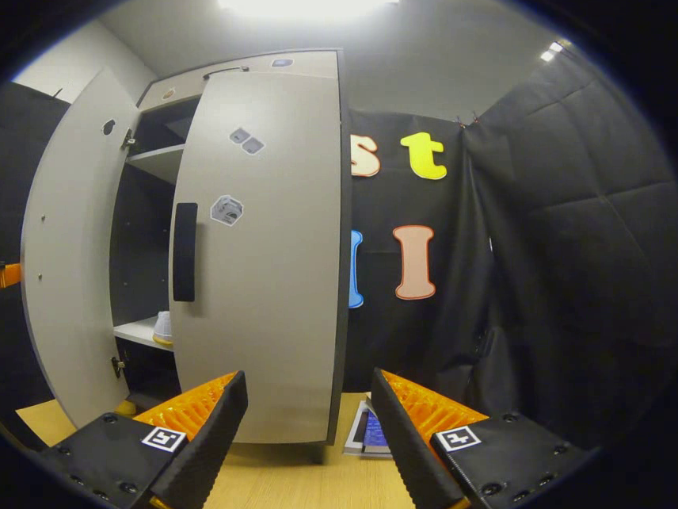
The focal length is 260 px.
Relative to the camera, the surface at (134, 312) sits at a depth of 44.4 cm.
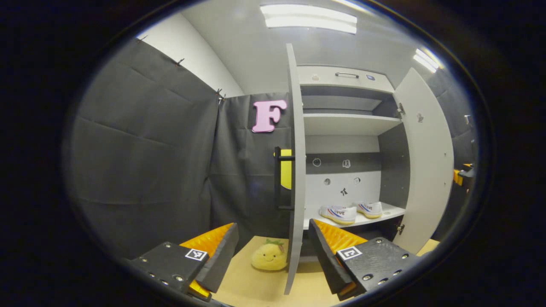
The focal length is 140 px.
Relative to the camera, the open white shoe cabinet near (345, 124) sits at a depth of 56.2 cm.
